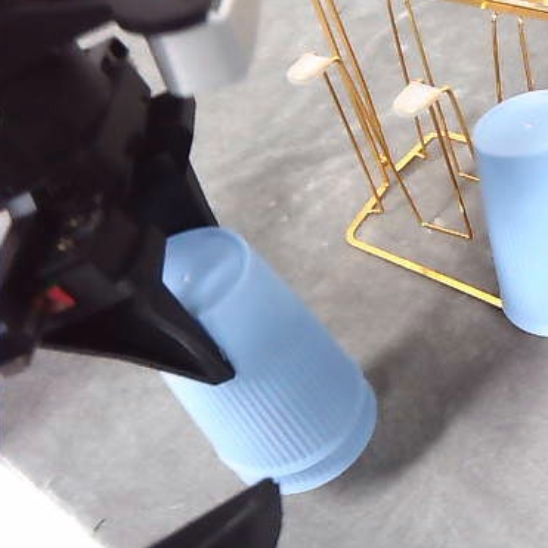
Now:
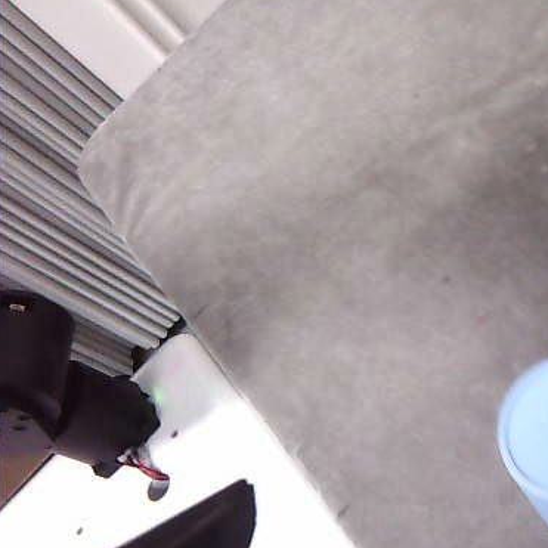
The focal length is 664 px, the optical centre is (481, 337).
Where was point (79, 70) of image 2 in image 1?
out of view
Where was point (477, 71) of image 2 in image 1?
[222, 148]
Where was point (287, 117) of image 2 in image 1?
hidden
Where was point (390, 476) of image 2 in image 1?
[147, 486]
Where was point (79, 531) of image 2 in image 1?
out of view
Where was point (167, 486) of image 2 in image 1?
out of view
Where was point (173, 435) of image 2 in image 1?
out of view
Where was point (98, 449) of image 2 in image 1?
out of view
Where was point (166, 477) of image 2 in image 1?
out of view
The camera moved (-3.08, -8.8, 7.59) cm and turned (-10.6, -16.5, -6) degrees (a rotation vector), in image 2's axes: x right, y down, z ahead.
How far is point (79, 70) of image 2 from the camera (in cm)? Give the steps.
Match in image 1: out of view, so can't triangulate
Depth ≈ 119.2 cm
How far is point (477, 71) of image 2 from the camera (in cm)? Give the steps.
Match in image 1: (222, 148)
Lens distortion: small
Without the rotation = (222, 148) rotated by (10.6, 16.5, 6) degrees = (442, 6)
Parallax in y = 6 - 71 = -65 px
Pixels from centre = 6 - 337 = -331 px
Depth = (focal length · move down - pixels from centre · move ahead) / parallax = (664 · (-8.8) - (-331) · 7.59) / (-65) = (-5843.2 - (-2512.29)) / (-65) = -3330.91 / (-65) = 51.2 cm
